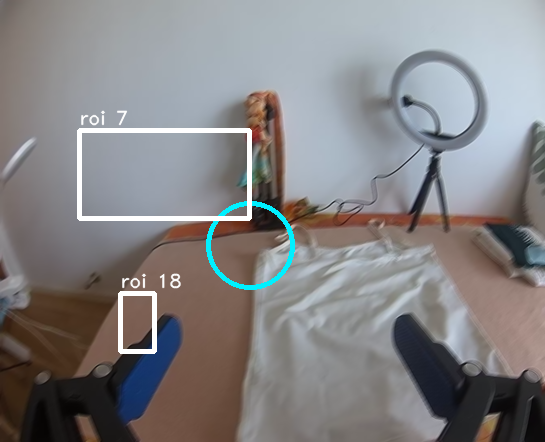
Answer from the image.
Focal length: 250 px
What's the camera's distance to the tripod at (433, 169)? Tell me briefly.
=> Roughly 544 millimeters from the viewpoint.
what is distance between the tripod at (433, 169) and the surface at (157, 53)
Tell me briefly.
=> Straight line: 810 millimeters.
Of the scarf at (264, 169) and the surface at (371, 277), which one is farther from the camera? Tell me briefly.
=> The scarf at (264, 169).
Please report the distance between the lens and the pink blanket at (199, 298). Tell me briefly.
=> About 415 millimeters from the camera.
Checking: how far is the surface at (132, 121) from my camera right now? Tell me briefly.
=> 611 millimeters from the camera.
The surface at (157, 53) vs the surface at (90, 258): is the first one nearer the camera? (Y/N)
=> Y
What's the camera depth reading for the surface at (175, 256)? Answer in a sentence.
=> I'd say 544 millimeters.
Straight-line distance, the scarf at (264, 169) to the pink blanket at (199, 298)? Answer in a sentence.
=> That's roughly 331 millimeters.
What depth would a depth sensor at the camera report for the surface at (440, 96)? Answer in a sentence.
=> That's 533 millimeters.
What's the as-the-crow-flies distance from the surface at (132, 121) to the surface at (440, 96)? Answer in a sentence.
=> They're about 885 millimeters apart.
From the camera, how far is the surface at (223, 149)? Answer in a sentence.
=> Its depth is about 643 millimeters.
